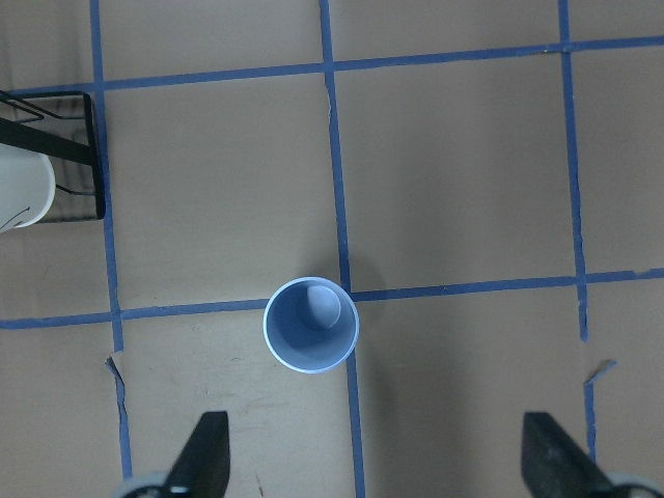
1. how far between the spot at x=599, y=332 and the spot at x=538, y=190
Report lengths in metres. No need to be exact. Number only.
0.16
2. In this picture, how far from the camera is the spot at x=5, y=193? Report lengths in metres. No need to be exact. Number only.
0.37
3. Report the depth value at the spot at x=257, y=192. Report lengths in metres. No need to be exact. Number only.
0.50
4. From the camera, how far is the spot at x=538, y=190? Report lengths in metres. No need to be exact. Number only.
0.49
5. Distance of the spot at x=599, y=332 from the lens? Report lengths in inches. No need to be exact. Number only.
19
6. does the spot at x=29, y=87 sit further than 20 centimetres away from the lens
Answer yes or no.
yes
